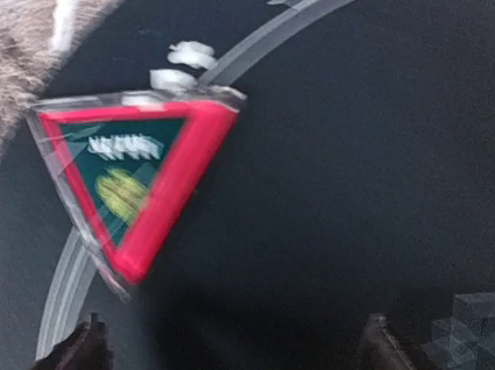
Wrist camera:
Measured in the wrist cam image, the red-edged triangular marker at x=134, y=171's vertical distance from the end effector's aim line is 2.8 centimetres up.
In the pointing direction, the distance still to close between the jaws and the red-edged triangular marker at x=134, y=171 is 4.2 centimetres.
